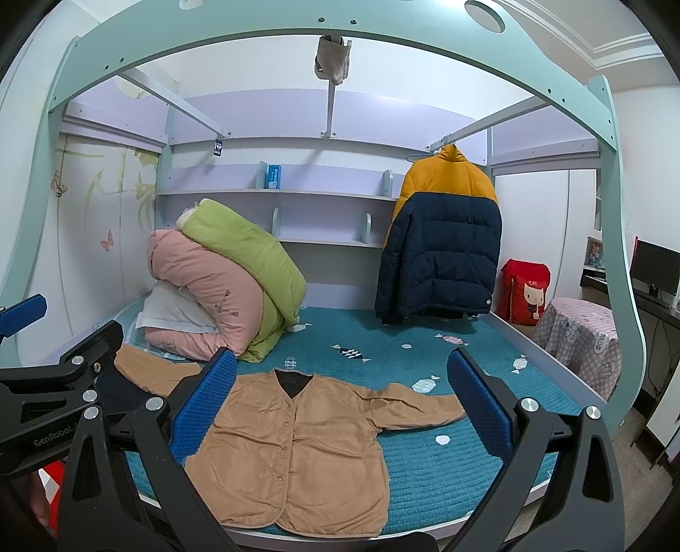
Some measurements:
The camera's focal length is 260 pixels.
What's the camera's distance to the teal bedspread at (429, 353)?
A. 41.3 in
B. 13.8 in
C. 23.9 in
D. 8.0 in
A. 41.3 in
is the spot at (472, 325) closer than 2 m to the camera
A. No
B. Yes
B. Yes
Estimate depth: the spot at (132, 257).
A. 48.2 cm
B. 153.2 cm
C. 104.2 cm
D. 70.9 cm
C. 104.2 cm
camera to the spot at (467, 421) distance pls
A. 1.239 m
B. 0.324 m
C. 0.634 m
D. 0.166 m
C. 0.634 m
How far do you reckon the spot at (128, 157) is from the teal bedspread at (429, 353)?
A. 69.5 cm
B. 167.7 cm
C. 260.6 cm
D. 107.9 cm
B. 167.7 cm
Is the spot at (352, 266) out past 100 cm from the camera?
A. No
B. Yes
B. Yes
